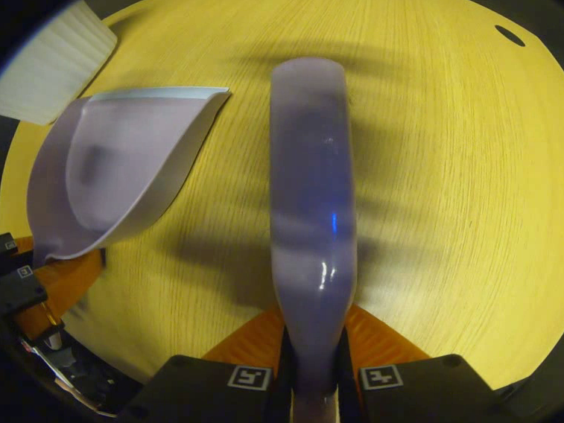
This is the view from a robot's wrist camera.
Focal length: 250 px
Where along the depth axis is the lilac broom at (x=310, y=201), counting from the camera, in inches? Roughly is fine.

Approx. 4 inches.

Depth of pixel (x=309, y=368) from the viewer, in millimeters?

Approx. 87 millimeters.

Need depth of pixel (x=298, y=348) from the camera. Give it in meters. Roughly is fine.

Approx. 0.09 meters.

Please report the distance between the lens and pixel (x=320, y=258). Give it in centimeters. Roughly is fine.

Approx. 9 centimeters.

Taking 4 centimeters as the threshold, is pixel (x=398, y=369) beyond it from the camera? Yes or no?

Yes.

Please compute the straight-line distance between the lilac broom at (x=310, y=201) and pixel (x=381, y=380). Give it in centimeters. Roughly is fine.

Approx. 8 centimeters.

